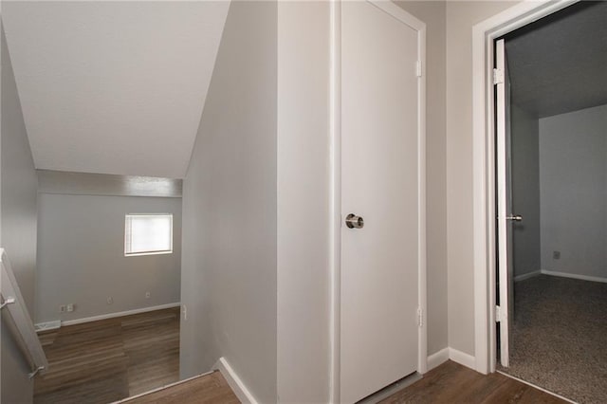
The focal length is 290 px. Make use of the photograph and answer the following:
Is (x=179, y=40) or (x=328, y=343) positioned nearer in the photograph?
(x=328, y=343)

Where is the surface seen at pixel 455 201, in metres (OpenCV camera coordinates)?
(0.99, 0.00, 1.87)

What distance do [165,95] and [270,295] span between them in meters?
1.68

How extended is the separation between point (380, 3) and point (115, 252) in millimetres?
7021

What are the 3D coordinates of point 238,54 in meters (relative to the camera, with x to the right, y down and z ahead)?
(-0.37, -0.83, 1.62)

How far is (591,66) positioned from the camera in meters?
3.17

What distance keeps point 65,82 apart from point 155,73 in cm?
54

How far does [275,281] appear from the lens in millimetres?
1204

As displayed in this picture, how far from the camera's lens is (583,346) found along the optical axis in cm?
212

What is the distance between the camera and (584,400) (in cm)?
146

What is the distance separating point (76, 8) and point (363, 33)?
61.0 inches

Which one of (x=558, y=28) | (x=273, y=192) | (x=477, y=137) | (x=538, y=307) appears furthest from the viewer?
(x=538, y=307)

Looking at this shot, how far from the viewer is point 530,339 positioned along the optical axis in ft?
7.27

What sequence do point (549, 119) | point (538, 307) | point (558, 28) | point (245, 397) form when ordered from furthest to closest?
point (549, 119) → point (538, 307) → point (558, 28) → point (245, 397)

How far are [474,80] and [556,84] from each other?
2.94 m

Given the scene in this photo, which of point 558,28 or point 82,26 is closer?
point 82,26

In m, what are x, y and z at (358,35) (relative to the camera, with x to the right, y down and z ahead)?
(0.28, -0.84, 1.45)

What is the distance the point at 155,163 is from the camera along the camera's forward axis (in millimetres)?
2674

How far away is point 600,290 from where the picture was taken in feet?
12.7

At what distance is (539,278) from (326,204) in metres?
5.16

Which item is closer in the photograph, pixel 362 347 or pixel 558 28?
pixel 362 347

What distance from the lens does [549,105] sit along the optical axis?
4.40 m

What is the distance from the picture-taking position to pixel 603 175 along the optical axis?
14.2 feet
